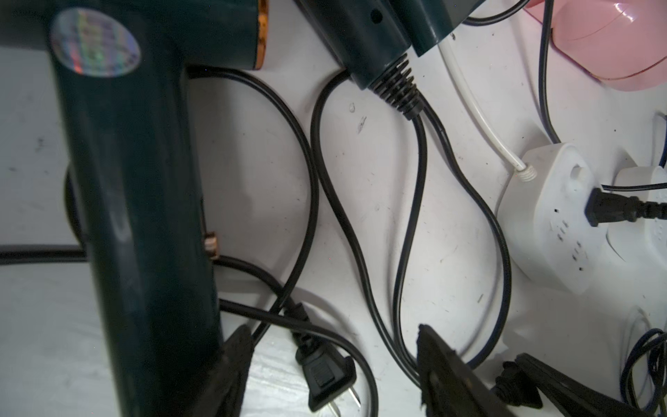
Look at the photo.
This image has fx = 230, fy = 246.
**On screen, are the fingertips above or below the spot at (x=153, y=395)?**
above

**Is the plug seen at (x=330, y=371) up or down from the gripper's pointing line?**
down

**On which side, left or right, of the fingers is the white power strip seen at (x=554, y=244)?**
right

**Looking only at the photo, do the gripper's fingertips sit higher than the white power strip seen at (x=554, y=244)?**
no

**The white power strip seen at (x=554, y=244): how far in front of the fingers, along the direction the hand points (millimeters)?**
roughly 79 mm

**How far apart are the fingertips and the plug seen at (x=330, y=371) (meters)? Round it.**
roughly 0.04 m

